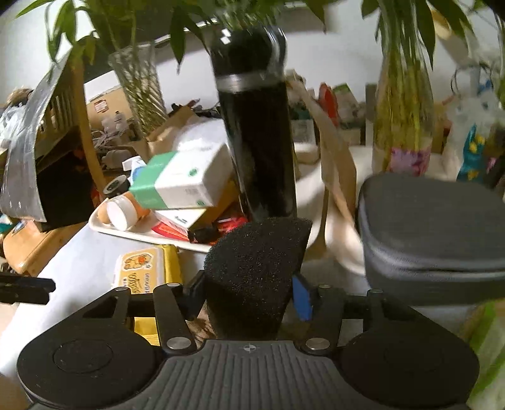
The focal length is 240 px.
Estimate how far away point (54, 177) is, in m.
0.498
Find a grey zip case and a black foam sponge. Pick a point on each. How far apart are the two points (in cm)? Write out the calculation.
Grey zip case: pixel (435, 233), depth ≈ 15.3 cm
Black foam sponge: pixel (257, 268), depth ≈ 12.2 cm
Offset across the image ≈ 15.2 cm
Depth offset = 15.3 - 12.2 = 3.1 cm
Distance = sqrt(offset across the image^2 + depth offset^2) = sqrt(15.2^2 + 3.1^2) = 15.5 cm
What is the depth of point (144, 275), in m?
0.229
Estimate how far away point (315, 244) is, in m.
0.274
